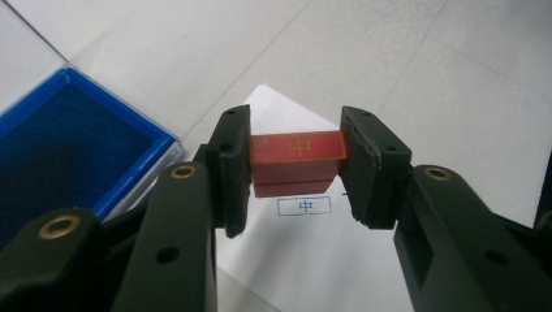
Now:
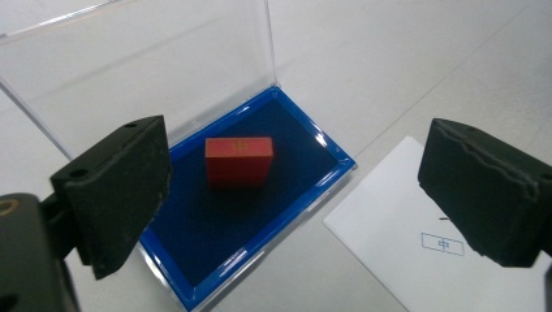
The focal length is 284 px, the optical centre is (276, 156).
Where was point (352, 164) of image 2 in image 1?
[172, 141]
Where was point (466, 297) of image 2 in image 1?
[334, 260]
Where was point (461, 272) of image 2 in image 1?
[328, 232]
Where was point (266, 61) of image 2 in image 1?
[75, 38]
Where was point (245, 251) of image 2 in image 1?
hidden
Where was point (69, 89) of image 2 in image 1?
out of view
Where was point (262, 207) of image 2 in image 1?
hidden
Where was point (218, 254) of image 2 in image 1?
out of view
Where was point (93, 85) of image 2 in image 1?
out of view
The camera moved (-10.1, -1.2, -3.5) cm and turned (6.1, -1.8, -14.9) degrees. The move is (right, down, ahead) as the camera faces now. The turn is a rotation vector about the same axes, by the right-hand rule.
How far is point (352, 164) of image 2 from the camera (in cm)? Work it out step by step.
Match in image 1: (172, 141)
Lens distortion: small
Corrected for the turn = (172, 141) rotated by (-6.1, 1.8, 14.9) degrees = (186, 146)
Shift in x = 186 - 352 = -166 px
Pixels from centre = 186 - 276 = -90 px
Depth = (focal length * move right - pixels from centre * move ahead) / shift = (284 * (-10.1) - (-90) * (-3.5)) / (-166) = (-2868.4 - 315) / (-166) = -3183.4 / (-166) = 19.2 cm
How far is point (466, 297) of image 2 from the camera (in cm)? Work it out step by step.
Match in image 1: (334, 260)
Lens distortion: small
Corrected for the turn = (334, 260) rotated by (-6.1, 1.8, 14.9) degrees = (312, 310)
Shift in x = 312 - 466 = -154 px
Pixels from centre = 312 - 276 = 36 px
Depth = (focal length * move right - pixels from centre * move ahead) / shift = (284 * (-10.1) - 36 * (-3.5)) / (-154) = (-2868.4 - (-126)) / (-154) = -2742.4 / (-154) = 17.8 cm
